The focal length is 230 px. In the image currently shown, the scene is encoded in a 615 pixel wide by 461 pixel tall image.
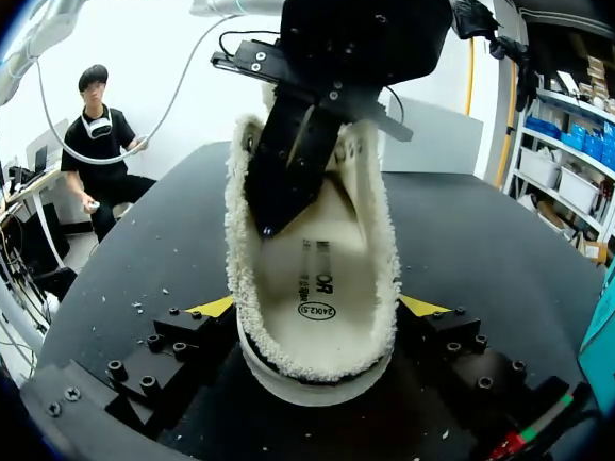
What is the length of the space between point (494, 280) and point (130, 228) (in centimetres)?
37.1

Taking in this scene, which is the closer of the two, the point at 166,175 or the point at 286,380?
the point at 286,380

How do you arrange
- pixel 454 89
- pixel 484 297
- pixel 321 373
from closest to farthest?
pixel 321 373
pixel 484 297
pixel 454 89

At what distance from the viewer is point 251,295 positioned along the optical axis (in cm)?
8.2

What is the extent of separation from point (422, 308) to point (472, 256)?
0.14 m

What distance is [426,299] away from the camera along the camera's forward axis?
5.29 inches

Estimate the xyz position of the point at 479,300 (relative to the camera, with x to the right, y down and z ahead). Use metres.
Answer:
(0.127, 0.055, 0.126)

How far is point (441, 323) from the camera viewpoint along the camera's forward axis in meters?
0.07

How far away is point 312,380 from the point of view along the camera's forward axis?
66mm

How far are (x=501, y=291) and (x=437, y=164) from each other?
13.65 inches

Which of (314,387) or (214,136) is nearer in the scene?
(314,387)

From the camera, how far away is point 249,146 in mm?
117

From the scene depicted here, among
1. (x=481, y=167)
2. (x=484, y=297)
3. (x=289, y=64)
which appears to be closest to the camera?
(x=289, y=64)

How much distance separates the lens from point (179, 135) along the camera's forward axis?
49.54 inches

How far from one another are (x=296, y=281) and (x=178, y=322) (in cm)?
6.3

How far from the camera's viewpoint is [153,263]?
155mm

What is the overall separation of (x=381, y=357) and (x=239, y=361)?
0.235 feet

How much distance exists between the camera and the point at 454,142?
0.38m

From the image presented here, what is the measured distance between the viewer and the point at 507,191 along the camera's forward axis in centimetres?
156.7

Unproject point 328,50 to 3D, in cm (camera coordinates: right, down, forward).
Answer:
(0.9, -8.9, 8.5)

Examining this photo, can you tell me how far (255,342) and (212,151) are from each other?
0.54 meters

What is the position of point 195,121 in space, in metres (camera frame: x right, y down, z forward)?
(-0.754, -0.703, 1.228)
